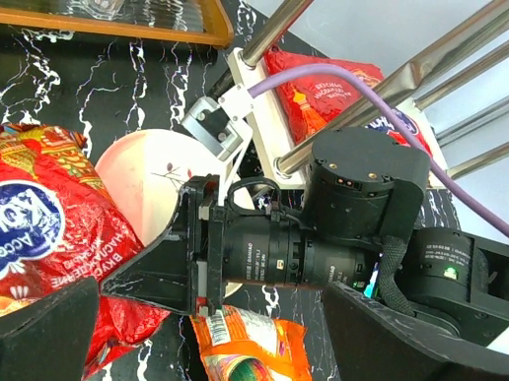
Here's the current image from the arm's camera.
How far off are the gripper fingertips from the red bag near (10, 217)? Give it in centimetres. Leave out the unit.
20.2
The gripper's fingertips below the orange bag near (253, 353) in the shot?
no
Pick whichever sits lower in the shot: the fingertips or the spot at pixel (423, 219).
the fingertips
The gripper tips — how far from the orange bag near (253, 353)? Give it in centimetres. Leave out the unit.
23.6
